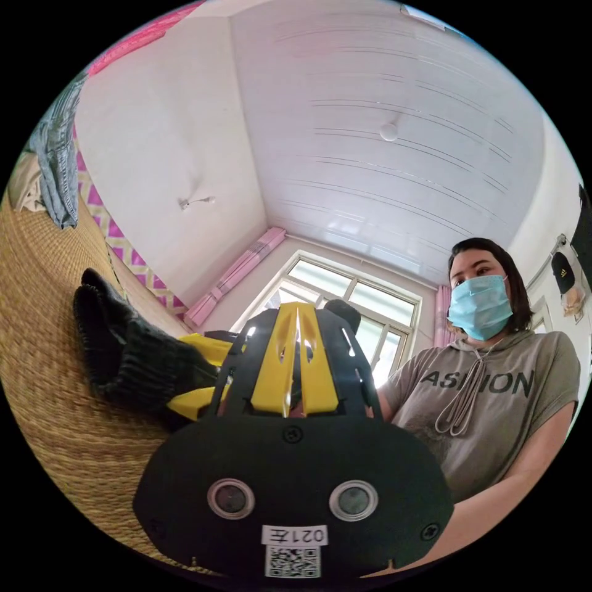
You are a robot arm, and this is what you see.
Quick one: depth of the spot at pixel (268, 198) (metres)? Format: JSON
=> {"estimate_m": 3.45}
Work out how far the spot at pixel (195, 174) is from the spot at pixel (273, 174). (in metres) Format: JSON
=> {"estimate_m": 1.57}
What depth would a depth sensor at the camera report for the spot at pixel (211, 221) (metres)? Format: JSON
=> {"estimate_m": 3.05}
What is the distance between the camera and the spot at pixel (200, 248) (metres)? Format: JSON
=> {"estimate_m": 3.08}
Estimate how far from the lens the spot at pixel (195, 174) is. (in metres) Format: JSON
=> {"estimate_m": 2.51}
